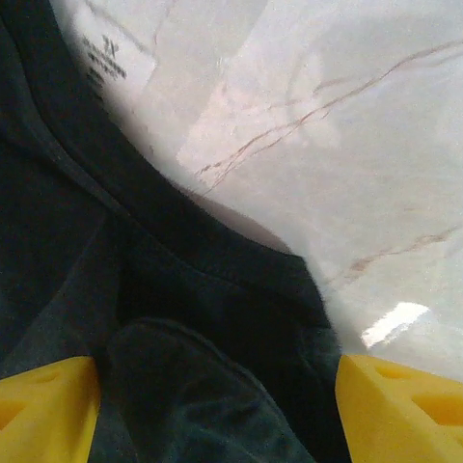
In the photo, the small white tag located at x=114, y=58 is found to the left of the gripper.
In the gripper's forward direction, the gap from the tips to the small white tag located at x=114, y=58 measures 0.058m.
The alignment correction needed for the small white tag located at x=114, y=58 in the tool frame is 0.031m left and 0.069m up.
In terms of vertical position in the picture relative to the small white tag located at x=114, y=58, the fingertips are further down.
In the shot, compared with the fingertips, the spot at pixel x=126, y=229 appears higher.
